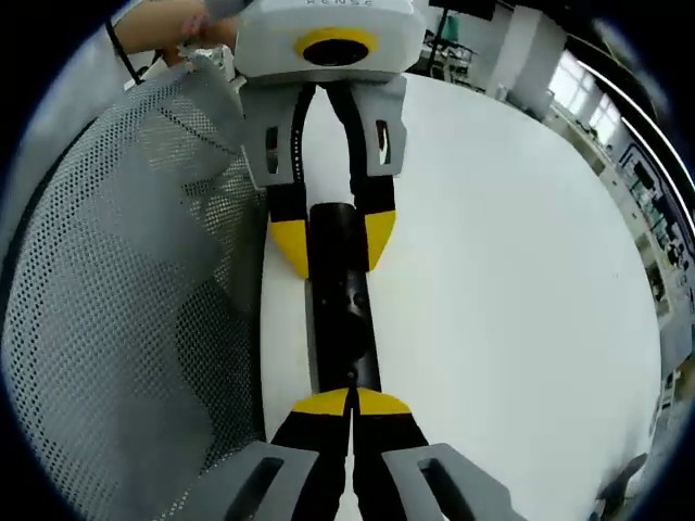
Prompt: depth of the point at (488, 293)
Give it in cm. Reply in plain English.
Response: Estimated at 17.2 cm.

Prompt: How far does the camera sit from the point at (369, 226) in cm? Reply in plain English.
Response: The camera is 14.6 cm from the point at (369, 226).

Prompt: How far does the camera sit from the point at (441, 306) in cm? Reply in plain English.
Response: Looks like 16.5 cm.

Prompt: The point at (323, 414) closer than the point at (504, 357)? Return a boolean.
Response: true

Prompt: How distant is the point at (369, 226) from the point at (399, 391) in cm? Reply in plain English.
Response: My estimate is 11.1 cm.

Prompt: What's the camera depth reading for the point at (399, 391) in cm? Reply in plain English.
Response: Close to 13.7 cm.

